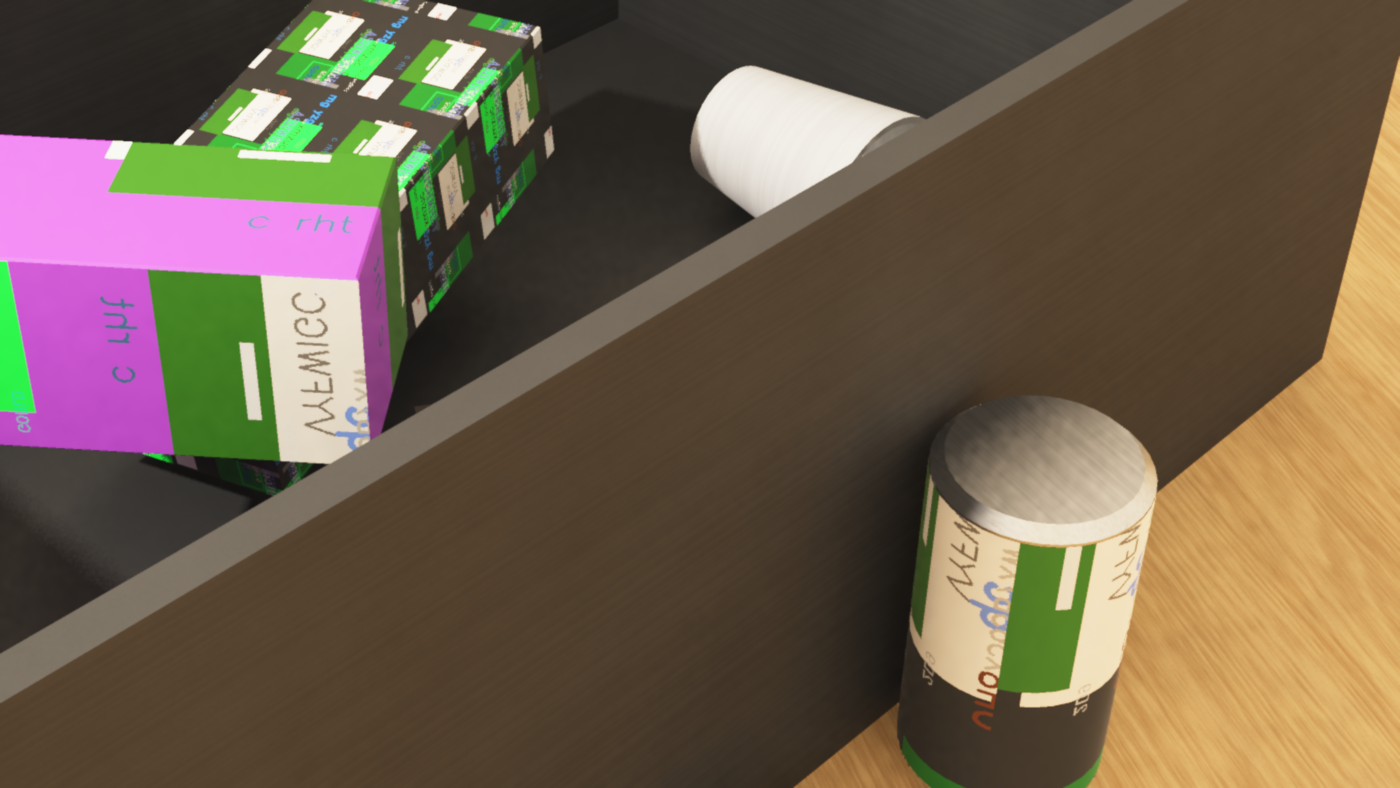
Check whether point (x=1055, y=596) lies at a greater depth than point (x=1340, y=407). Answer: No.
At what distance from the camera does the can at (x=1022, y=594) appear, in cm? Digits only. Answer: 62.5
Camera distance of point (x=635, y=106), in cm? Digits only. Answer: 101.2
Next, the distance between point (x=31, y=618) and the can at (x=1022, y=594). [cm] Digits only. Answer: 33.8
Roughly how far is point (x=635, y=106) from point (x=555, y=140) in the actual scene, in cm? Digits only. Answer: 4.7
